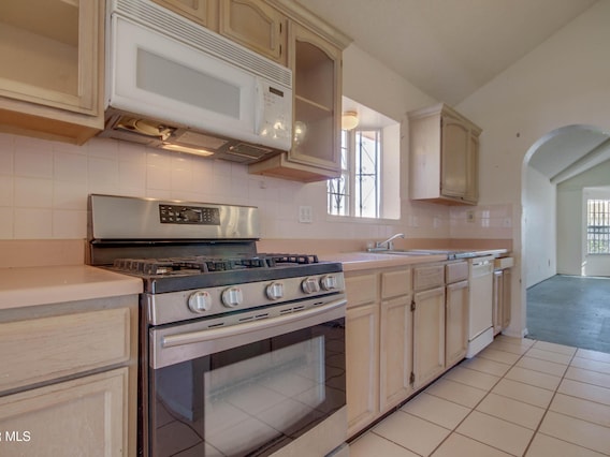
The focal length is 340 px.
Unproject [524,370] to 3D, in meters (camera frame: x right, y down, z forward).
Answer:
(1.64, 1.06, 2.57)

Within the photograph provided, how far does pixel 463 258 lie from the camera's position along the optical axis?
7.98 ft

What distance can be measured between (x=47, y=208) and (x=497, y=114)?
13.1 feet

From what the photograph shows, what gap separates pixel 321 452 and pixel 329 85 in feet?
6.05

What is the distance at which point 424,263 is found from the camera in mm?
2031

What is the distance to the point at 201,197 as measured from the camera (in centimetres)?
170

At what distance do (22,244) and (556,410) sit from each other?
277cm

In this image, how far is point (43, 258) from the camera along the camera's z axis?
123 centimetres

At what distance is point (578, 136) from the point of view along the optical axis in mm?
5337

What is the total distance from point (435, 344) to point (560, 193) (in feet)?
28.9

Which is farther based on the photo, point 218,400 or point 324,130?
point 324,130

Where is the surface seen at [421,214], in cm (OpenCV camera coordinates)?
(116, -15, 342)

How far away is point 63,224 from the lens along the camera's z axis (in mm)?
1292

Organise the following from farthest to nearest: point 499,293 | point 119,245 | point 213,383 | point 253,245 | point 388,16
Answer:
1. point 499,293
2. point 388,16
3. point 253,245
4. point 119,245
5. point 213,383

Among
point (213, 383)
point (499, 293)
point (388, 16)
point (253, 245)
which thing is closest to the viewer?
point (213, 383)

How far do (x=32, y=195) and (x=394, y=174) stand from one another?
2657mm

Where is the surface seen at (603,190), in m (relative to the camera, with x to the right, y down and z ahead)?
(7.48, -0.96, 8.66)

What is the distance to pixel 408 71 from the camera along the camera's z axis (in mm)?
3112

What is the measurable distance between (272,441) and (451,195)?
273cm

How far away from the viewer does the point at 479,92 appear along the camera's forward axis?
3.75m

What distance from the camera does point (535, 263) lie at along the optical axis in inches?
264

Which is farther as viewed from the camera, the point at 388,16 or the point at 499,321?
the point at 499,321
